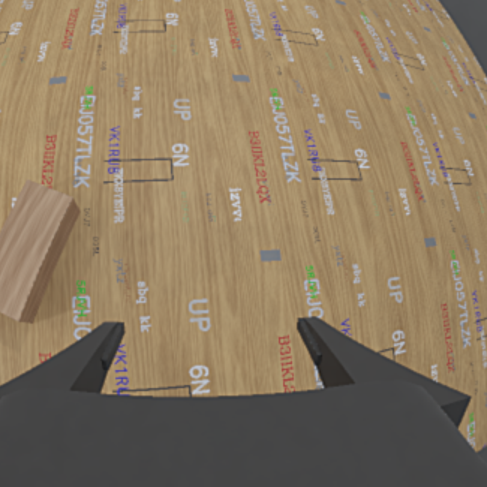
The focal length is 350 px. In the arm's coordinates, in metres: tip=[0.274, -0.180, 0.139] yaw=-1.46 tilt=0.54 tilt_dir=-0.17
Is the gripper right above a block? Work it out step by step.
Block: pixel (27, 252)
Going straight down, the gripper lands at: (178, 331)
Offset right in the picture ~ -0.114 m
Offset up in the picture ~ 0.052 m
Picture right, in the arm's axes = (cos(yaw), sin(yaw)) = (cos(-1.46), sin(-1.46)) = (0.111, -0.994)
Picture up, in the arm's axes = (-sin(yaw), cos(yaw)) = (0.994, 0.111)
Move = offset right * picture right + offset up * picture up = -0.114 * (0.111, -0.994) + 0.052 * (0.994, 0.111) = (0.039, 0.119) m
New position = tip + move = (0.274, -0.180) + (0.039, 0.119) = (0.313, -0.061) m
Length of the move = sqrt(0.039**2 + 0.119**2) = 0.125 m
Lined up (within 0.02 m)? 0.125 >= 0.02, so no
